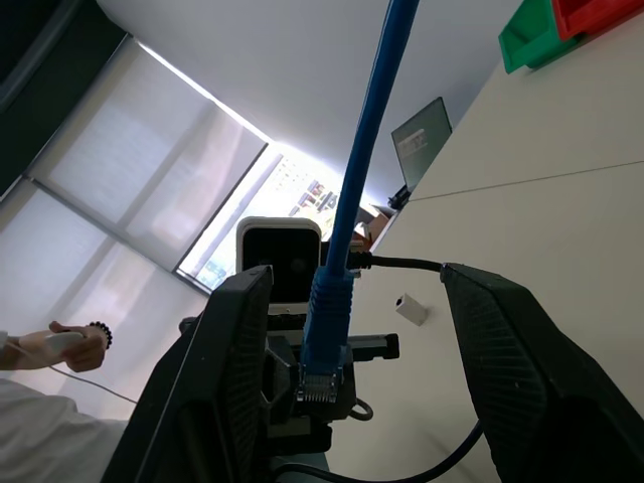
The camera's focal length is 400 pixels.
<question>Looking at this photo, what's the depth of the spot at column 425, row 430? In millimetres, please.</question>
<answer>About 309 mm.</answer>
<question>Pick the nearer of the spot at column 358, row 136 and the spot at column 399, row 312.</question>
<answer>The spot at column 358, row 136.</answer>
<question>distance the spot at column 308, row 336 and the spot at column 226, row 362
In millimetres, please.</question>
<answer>About 46 mm.</answer>
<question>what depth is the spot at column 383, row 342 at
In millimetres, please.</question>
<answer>About 211 mm.</answer>
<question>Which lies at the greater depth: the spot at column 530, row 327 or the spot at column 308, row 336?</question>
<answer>The spot at column 308, row 336.</answer>
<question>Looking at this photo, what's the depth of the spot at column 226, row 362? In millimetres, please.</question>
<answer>About 64 mm.</answer>
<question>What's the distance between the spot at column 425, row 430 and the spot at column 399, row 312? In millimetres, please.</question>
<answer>About 139 mm.</answer>
